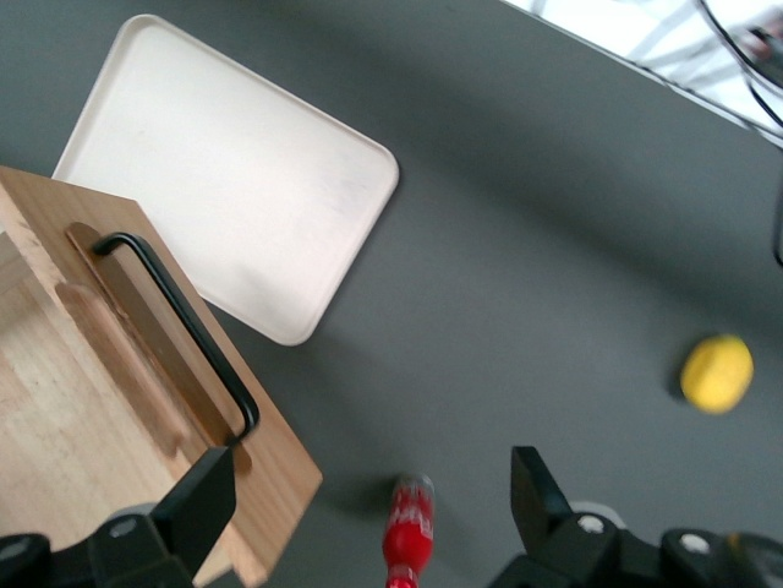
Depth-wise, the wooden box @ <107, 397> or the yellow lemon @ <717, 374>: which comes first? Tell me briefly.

The wooden box is nearer the lens.

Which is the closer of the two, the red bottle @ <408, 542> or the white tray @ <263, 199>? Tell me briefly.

I'd say the red bottle.

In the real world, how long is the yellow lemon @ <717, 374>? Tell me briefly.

Somewhere around 91 millimetres.

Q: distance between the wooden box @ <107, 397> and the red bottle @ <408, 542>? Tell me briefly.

~305 millimetres

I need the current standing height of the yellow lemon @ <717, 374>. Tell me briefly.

It's 51 millimetres tall.

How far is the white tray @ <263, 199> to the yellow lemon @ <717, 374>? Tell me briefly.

Around 556 millimetres.

